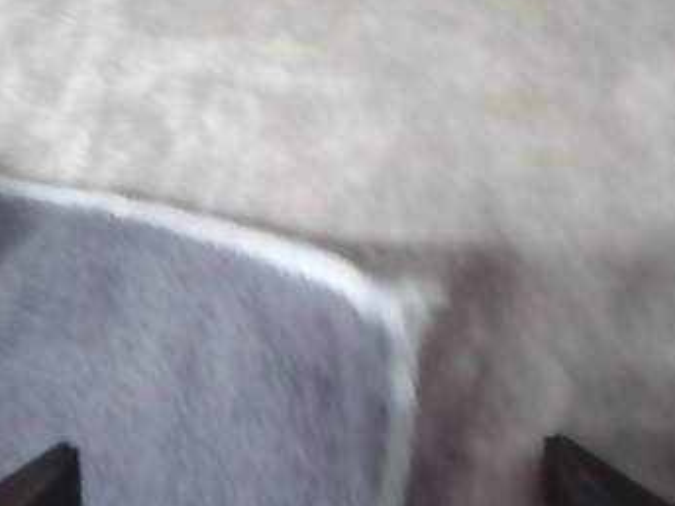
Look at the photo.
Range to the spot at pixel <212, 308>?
7.5 inches.

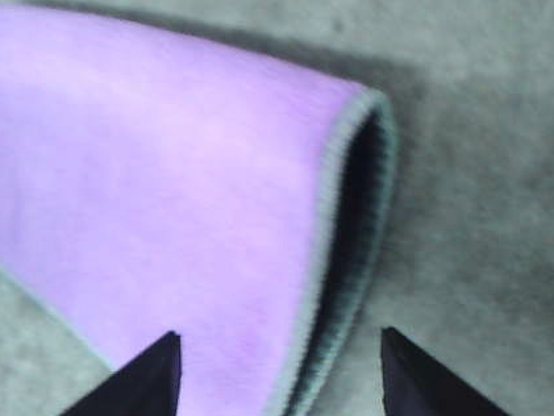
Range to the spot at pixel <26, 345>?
11.0 inches.

